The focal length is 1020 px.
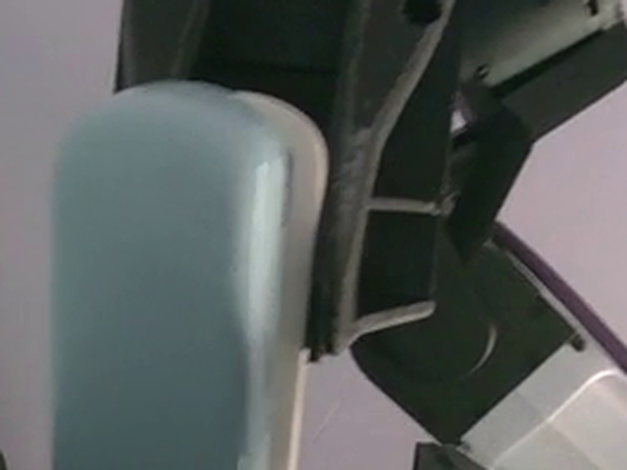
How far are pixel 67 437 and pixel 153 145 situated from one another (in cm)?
4.0

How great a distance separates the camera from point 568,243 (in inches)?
27.51

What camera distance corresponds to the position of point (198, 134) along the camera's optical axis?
122 mm

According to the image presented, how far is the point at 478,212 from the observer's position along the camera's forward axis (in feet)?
1.041

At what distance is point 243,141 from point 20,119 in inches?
23.09

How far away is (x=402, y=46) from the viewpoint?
0.200m

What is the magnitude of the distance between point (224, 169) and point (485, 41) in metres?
0.195

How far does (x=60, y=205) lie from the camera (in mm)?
124

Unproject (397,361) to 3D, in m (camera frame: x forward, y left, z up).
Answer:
(0.314, -0.025, -0.039)

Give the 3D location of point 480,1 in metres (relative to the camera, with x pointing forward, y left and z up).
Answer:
(0.301, -0.046, 0.065)

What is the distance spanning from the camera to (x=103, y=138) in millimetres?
123

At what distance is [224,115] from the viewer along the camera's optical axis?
0.410 feet

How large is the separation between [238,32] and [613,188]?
51.1cm

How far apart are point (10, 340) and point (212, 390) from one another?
606mm

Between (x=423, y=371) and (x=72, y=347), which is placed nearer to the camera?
(x=72, y=347)

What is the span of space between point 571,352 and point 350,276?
17.9 centimetres

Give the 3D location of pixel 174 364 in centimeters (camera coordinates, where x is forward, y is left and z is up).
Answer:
(12.7, 1.8, -1.6)

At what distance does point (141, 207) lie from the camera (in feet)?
0.404

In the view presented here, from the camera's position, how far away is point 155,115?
123 mm
